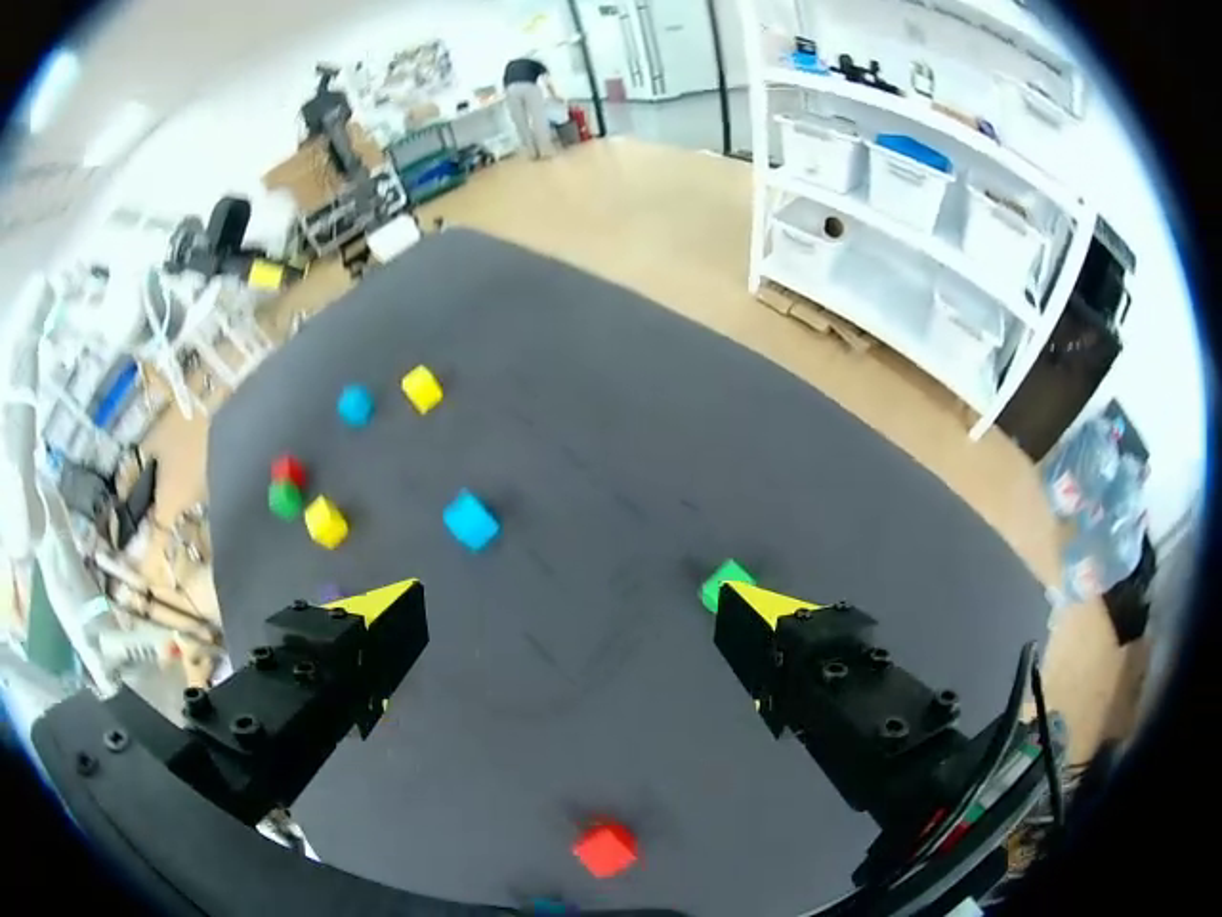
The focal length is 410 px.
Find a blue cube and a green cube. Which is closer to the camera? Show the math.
Blue cube: pixel (468, 520), depth: about 30.9 cm
Green cube: pixel (732, 564), depth: about 25.3 cm
Compare the depths: 25.3 < 30.9
Closer: green cube
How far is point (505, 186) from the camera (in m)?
2.644
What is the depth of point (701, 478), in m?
0.326
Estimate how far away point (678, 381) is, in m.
0.389
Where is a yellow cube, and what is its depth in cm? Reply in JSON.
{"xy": [325, 520], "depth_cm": 33.4}
